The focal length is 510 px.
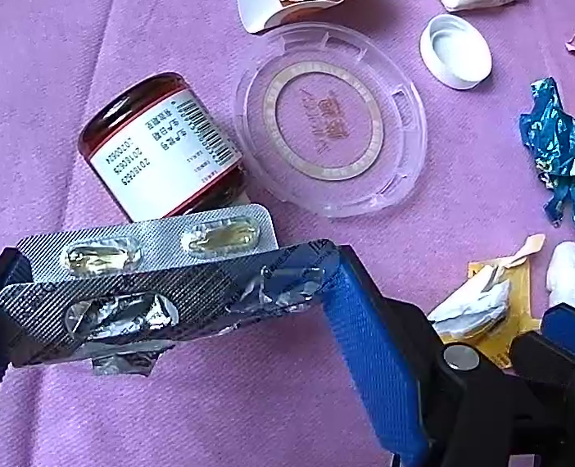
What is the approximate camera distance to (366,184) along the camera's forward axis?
8.72 inches

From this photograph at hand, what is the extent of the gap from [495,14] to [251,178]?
0.645ft

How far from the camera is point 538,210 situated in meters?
0.250

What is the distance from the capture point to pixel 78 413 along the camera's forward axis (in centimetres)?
16.8

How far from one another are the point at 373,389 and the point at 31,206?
5.84 inches

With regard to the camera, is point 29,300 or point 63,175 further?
point 63,175

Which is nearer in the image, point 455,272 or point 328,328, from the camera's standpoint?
point 328,328

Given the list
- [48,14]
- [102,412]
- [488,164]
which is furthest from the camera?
[488,164]

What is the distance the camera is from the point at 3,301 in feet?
0.304

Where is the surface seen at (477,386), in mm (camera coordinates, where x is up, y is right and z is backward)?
(-27, 33, -80)

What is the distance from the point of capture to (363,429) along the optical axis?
19.7 cm

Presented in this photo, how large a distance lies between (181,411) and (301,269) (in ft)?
0.308

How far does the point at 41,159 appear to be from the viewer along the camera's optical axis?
0.604 ft

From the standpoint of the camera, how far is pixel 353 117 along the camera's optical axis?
0.746 feet

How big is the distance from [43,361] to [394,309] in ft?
0.247

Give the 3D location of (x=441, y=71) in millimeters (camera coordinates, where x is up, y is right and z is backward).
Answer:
(78, 82, -242)

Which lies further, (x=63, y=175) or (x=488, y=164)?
(x=488, y=164)

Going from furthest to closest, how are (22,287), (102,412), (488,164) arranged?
(488,164), (102,412), (22,287)

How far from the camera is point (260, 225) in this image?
140mm

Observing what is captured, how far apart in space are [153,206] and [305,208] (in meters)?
0.075

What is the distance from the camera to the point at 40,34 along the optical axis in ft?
0.640

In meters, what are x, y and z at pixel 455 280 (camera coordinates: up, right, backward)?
(-0.024, 0.077, -0.224)

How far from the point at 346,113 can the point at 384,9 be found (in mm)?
72
